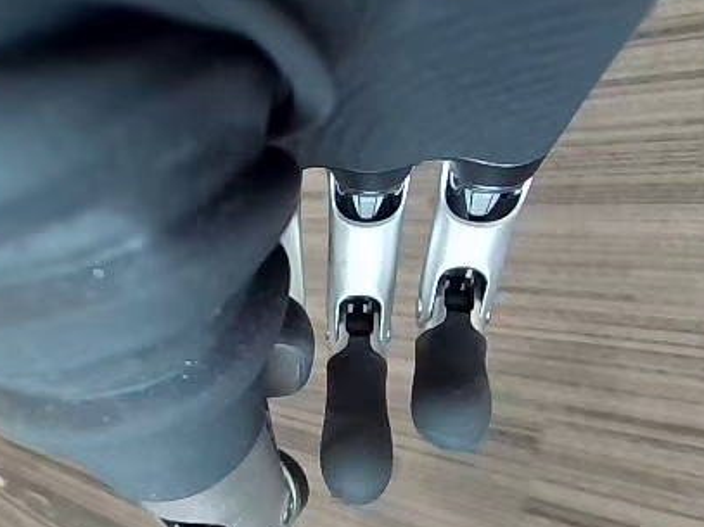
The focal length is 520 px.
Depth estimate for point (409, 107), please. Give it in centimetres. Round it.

7 centimetres or so.

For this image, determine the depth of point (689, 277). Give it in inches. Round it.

Roughly 21 inches.

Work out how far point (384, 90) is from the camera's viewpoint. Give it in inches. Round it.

Around 3 inches.

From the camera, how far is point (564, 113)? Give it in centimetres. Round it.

Maybe 8 centimetres.

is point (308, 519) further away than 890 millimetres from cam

No

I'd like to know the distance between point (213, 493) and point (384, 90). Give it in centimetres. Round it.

About 6 centimetres, straight-line.

